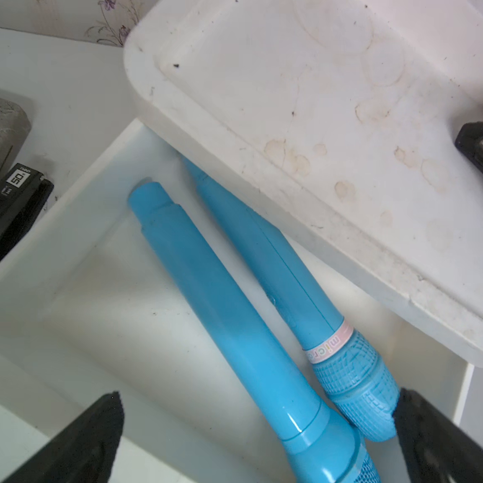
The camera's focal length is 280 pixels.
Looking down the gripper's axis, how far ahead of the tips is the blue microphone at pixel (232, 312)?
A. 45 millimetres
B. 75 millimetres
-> B
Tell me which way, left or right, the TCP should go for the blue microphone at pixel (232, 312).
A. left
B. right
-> A
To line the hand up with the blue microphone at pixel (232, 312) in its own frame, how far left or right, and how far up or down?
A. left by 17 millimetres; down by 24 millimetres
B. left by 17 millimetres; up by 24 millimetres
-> A
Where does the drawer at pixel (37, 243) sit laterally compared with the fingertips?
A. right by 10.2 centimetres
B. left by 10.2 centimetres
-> B
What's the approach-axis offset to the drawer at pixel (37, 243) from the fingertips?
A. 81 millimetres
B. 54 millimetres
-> B
